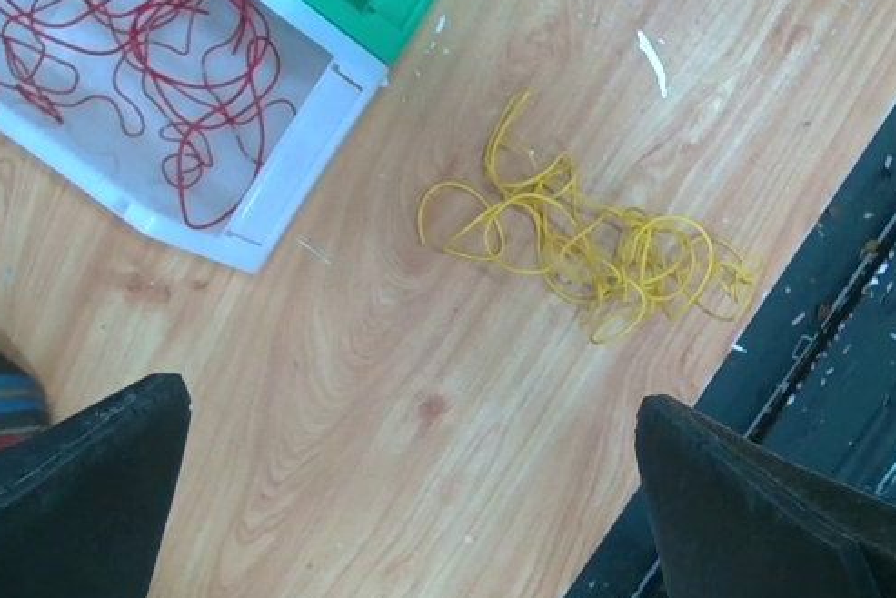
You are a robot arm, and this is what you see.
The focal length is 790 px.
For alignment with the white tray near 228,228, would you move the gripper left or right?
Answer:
Left.
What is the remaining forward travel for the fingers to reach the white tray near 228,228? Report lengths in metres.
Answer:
0.180m.
